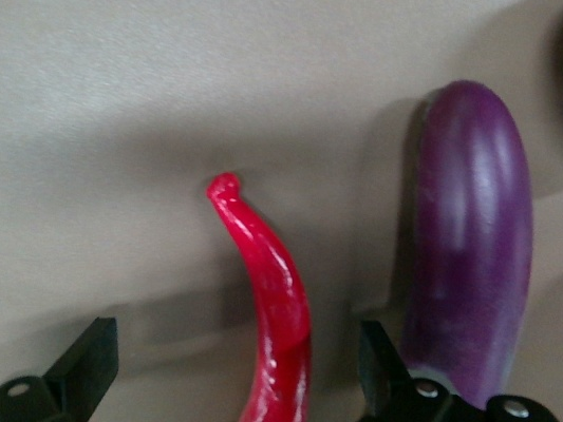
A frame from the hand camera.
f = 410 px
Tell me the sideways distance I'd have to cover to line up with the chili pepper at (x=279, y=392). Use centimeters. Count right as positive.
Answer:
1.5
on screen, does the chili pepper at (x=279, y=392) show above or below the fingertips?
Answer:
below
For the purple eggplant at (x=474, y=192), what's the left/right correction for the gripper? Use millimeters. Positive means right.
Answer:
80
